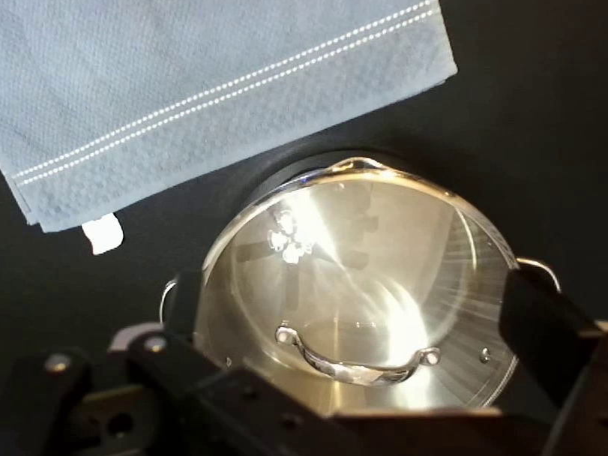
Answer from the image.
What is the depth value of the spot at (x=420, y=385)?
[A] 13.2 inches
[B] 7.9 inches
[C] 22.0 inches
C
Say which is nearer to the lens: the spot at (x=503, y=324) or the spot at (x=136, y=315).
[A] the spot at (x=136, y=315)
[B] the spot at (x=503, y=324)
B
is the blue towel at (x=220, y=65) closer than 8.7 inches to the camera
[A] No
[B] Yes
A
